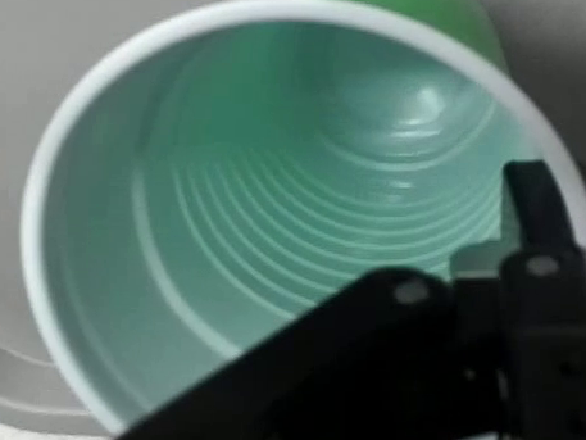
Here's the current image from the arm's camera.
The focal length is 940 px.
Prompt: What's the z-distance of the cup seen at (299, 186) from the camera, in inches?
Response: 8.9 in.

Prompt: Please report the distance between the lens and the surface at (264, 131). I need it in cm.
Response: Maybe 22.2 cm.

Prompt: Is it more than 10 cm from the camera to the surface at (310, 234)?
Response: Yes

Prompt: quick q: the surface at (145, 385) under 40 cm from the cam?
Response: Yes

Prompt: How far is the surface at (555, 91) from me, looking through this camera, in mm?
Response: It's 291 mm away.

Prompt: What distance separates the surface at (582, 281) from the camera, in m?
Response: It's 0.123 m away.

